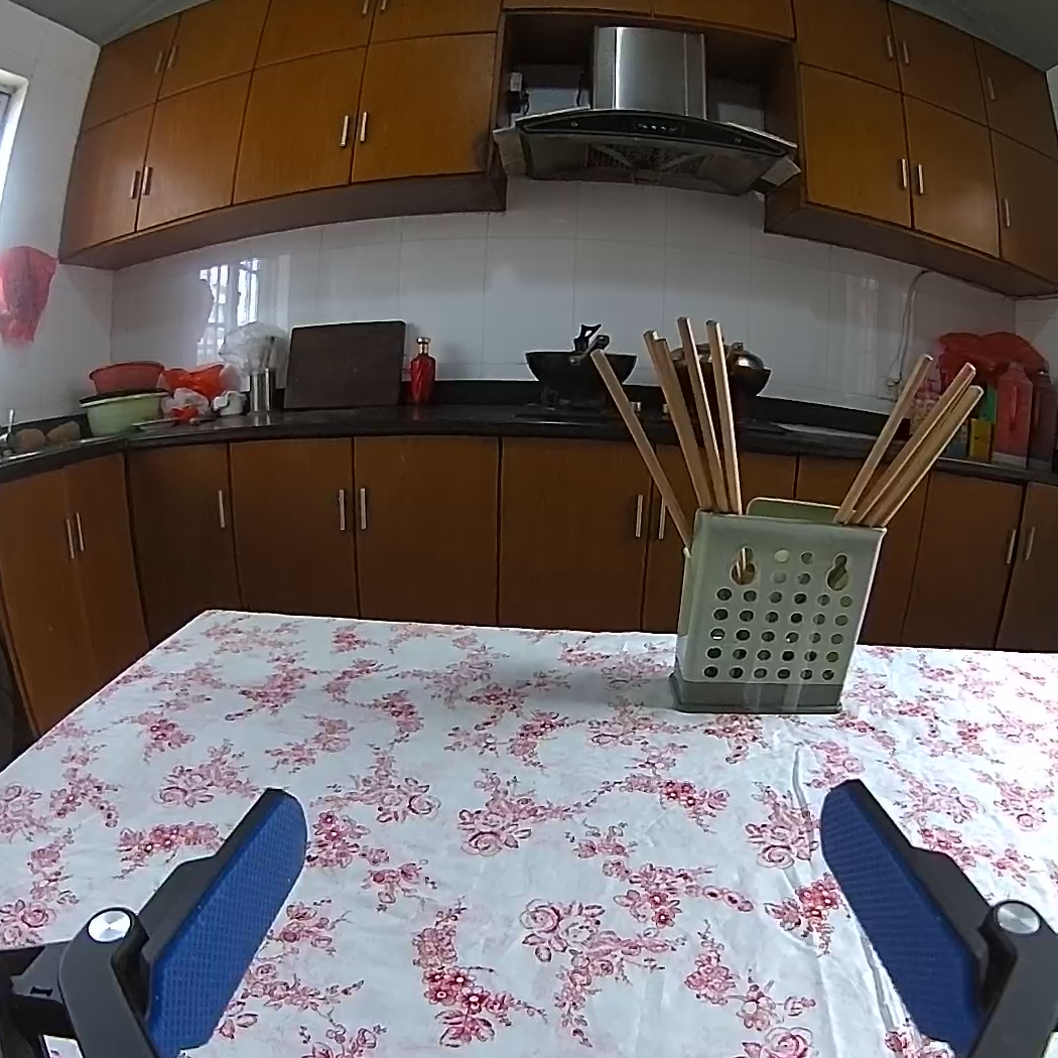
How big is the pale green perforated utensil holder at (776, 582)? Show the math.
True size: about 15.2 cm
Opposite edges: (764, 712), (790, 501)
Size in the image = sqrt((790 - 764)^2 + (712 - 501)^2) = 213 px
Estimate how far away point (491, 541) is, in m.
1.534
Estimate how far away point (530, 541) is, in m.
1.537
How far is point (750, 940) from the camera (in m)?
0.229
